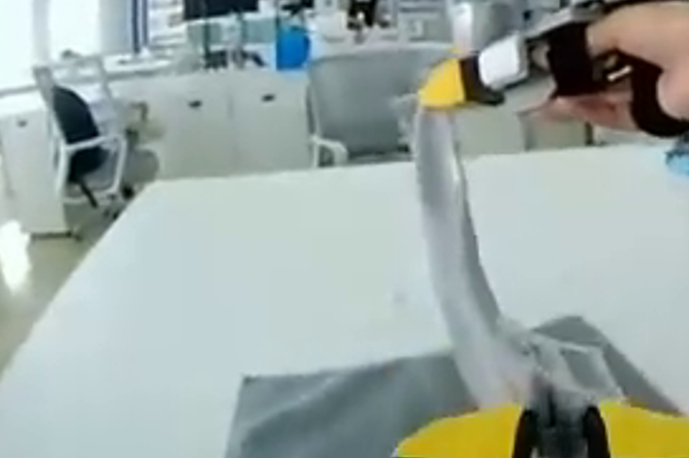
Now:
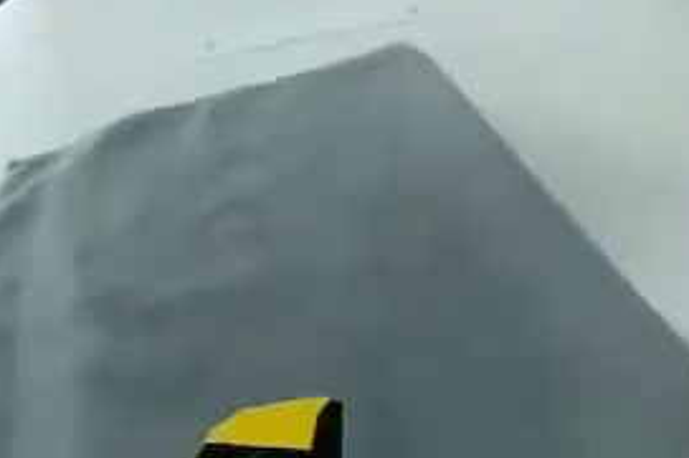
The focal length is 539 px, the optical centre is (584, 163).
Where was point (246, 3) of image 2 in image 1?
[415, 256]
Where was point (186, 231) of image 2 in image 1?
hidden
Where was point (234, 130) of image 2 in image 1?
[453, 377]
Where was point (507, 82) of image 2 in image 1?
[649, 342]
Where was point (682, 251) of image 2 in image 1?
out of view
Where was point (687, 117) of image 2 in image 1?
out of view
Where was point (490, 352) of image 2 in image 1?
out of view
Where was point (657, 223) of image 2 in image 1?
out of view
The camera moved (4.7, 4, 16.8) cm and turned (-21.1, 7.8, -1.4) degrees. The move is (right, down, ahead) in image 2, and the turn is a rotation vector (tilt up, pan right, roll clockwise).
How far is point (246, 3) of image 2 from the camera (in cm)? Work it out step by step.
Match in image 1: (415, 256)
Lens distortion: too large to triangulate
Estimated depth ≈ 47.5 cm
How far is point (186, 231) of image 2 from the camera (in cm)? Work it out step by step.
Match in image 1: hidden, so can't triangulate
Estimated depth ≈ 22.4 cm
